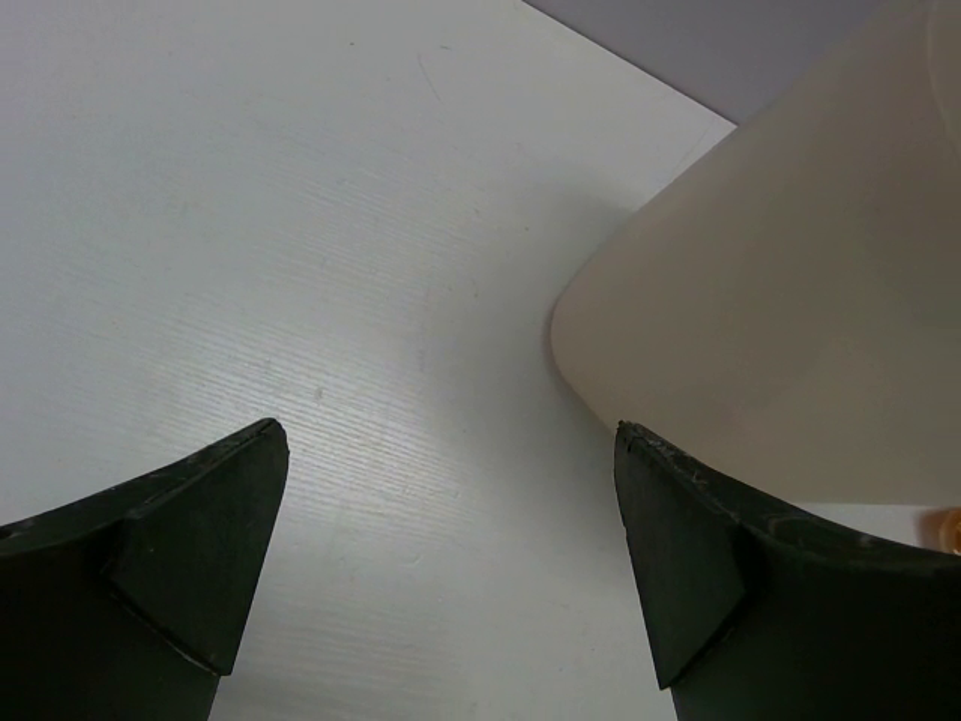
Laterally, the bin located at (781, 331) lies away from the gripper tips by 13.4 cm to the right.
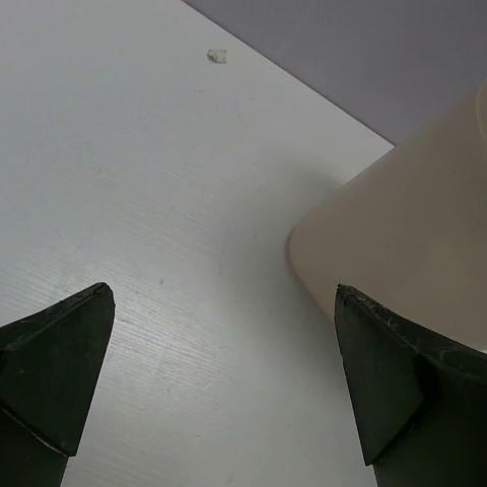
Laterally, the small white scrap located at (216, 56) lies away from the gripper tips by 2.4 cm to the left.
